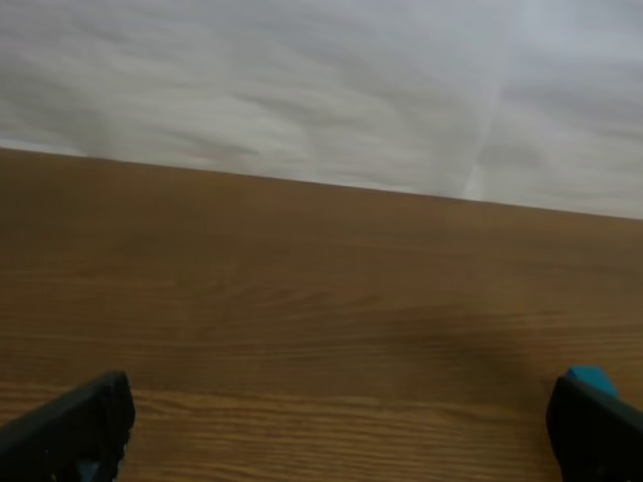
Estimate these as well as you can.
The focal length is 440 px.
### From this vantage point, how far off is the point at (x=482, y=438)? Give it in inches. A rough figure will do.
11

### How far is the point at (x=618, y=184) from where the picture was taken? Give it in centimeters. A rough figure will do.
65

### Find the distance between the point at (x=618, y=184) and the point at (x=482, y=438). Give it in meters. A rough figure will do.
0.54

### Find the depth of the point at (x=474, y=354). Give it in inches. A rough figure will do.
14

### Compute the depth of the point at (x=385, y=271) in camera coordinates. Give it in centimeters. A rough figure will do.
46

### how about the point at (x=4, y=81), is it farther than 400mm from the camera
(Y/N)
Y

